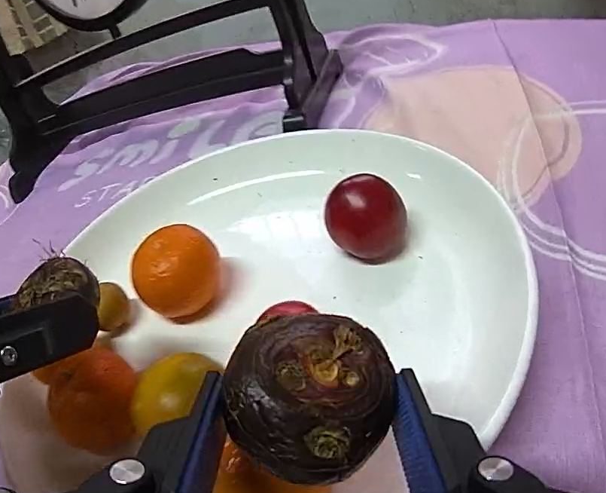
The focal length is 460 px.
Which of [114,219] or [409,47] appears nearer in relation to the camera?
[114,219]

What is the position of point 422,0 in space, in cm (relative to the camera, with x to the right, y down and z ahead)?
(24.4, -51.2, 84.1)

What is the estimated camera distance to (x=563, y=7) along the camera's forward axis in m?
0.752

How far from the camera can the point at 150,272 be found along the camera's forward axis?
8.30 inches

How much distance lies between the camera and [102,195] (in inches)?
13.76

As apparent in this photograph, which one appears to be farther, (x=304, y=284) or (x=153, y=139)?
(x=153, y=139)

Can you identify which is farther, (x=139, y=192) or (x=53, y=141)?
(x=53, y=141)

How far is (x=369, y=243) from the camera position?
0.685ft

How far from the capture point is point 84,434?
0.529 ft

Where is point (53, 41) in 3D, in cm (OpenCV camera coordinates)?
(-70.6, -58.4, 108.3)

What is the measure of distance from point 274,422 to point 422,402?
0.034m

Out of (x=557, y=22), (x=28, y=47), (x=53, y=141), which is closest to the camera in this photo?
(x=557, y=22)

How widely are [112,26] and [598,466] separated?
1.513 feet

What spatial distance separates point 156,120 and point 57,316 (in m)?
0.354

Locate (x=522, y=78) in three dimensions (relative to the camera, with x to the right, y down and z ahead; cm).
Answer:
(15.8, -12.4, 29.3)

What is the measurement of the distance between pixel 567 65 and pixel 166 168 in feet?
1.059

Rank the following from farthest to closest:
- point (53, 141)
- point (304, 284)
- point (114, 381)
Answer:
point (53, 141), point (304, 284), point (114, 381)

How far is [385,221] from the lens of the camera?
205 mm

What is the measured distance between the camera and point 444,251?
20.8 cm

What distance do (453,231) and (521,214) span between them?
0.127ft

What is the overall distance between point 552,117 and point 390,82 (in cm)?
13.7

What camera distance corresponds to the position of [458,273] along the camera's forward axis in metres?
0.195

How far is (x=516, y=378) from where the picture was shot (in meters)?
0.125
